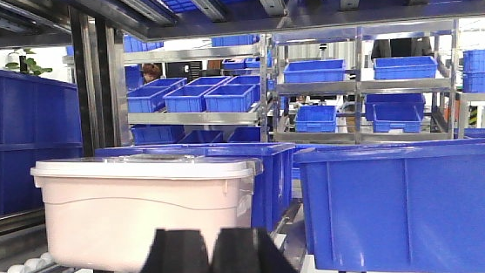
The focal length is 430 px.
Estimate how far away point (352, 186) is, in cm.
58.9
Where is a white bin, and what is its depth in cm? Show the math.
Location: (106, 204)
Endpoints: (46, 218), (250, 207)
Span in pixels = √((250 − 46)² + (218 − 207)²) = 204 px
Actual span ≈ 29.6 cm
Depth = focal length × actual span / span in pixels = 430 × 29.6 / 204 = 62.4 cm
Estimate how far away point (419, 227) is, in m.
0.57
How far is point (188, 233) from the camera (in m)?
0.11
